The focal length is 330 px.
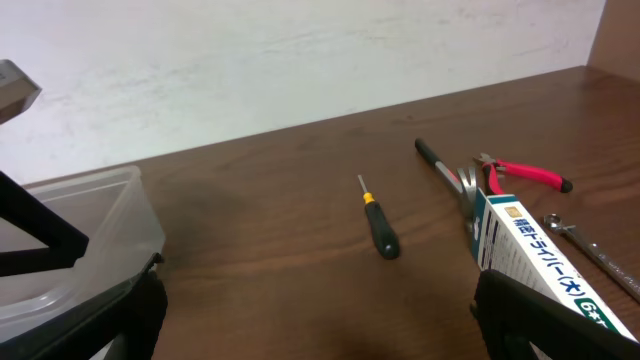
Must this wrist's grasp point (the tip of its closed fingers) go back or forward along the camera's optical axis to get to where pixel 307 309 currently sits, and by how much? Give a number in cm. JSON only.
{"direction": "forward", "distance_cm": 18.8}

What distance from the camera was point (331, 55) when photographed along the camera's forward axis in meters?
0.56

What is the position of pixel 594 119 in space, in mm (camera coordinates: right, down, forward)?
(390, -83, 451)

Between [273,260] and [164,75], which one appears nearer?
[273,260]

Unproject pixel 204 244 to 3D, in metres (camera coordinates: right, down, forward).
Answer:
(-0.132, 0.077, 0.380)

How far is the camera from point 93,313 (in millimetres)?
70

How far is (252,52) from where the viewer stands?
540mm

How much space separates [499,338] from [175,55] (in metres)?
0.58

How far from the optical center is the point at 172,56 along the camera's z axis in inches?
20.92

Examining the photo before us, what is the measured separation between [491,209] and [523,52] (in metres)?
0.49

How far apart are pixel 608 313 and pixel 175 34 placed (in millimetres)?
592

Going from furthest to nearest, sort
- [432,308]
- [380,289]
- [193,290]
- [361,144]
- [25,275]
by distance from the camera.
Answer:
[361,144], [25,275], [193,290], [380,289], [432,308]

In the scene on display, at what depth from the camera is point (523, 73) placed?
609 mm

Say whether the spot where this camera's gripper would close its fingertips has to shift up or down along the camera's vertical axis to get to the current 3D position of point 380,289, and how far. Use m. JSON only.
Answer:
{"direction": "down", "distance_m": 0.063}

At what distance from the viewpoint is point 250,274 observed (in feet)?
1.08

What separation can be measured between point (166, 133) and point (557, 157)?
2.020ft

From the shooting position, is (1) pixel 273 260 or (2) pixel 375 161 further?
(2) pixel 375 161

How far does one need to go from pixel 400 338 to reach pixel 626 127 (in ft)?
1.41

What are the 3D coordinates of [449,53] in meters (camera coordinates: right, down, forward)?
(0.236, -0.223, 0.575)

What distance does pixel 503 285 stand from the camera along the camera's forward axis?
8.3 centimetres

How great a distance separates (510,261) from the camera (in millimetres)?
222

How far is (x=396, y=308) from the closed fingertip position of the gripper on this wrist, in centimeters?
19.9

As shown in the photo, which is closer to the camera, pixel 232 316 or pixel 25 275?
pixel 232 316

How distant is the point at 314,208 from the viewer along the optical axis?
40.0cm

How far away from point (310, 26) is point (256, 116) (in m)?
0.18

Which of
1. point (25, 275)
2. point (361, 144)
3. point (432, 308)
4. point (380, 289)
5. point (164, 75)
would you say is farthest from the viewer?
point (164, 75)

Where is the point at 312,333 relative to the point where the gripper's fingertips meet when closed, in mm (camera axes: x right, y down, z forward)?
(-3, 91, 168)
